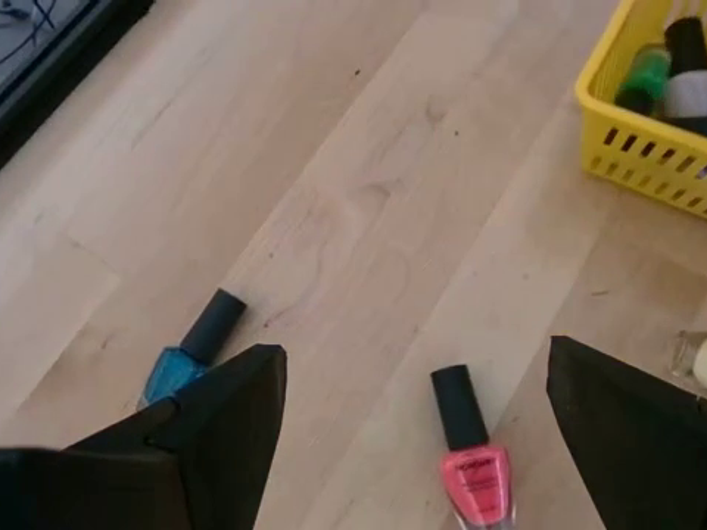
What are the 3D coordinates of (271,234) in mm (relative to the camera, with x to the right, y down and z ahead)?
(-40, -15, 236)

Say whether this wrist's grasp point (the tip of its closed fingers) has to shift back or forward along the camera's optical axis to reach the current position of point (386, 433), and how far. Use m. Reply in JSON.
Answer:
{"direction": "forward", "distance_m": 0.087}

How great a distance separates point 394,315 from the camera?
212 millimetres

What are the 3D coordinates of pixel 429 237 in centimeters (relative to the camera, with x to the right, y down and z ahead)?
(3.5, -1.3, 22.1)

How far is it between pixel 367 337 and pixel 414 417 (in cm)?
3.9

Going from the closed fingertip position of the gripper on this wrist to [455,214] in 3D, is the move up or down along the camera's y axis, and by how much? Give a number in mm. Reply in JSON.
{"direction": "up", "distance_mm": 44}

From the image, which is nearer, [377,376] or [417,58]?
[377,376]

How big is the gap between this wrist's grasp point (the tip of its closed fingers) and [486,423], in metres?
0.101

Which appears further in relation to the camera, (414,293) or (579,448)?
(414,293)

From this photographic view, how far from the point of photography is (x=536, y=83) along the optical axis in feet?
0.783

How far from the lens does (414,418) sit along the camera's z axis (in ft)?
0.642

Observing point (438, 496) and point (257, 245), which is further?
point (257, 245)

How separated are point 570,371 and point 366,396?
0.399 ft

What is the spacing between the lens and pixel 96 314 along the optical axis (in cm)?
23.9

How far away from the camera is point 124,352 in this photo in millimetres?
229

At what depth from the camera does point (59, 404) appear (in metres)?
0.226

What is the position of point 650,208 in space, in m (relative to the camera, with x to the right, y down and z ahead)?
(0.133, -0.025, 0.207)

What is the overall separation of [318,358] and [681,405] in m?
0.158

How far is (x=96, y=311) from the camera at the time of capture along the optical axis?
0.239 metres

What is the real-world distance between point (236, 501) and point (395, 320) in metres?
0.139

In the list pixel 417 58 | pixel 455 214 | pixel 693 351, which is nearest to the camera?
pixel 693 351

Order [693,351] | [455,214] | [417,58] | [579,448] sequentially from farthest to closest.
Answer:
1. [417,58]
2. [455,214]
3. [693,351]
4. [579,448]

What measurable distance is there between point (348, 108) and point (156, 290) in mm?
135

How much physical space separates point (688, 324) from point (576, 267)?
0.049 m

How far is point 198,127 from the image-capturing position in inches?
10.51

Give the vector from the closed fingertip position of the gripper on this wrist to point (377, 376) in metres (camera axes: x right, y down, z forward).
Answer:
(-0.004, 0.028, 0.095)

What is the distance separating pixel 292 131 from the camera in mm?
255
